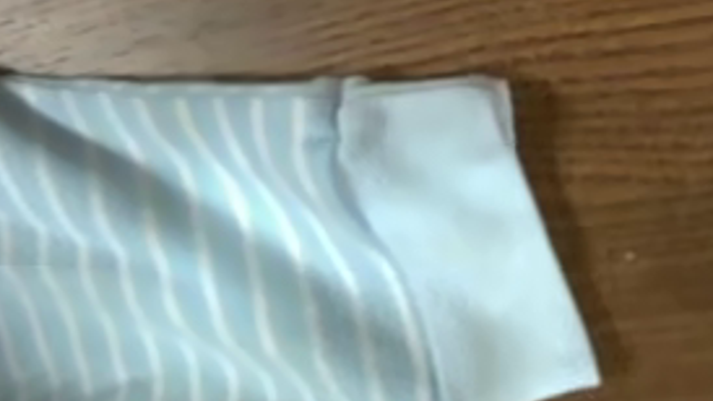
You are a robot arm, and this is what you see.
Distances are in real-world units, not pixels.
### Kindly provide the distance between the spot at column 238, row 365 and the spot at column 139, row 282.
Roughly 0.030 m.

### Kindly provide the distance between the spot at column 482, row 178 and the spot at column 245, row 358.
Roughly 0.072 m.

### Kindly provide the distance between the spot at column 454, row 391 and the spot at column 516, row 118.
Roughly 0.061 m.

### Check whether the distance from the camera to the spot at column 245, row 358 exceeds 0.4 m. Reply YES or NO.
NO.

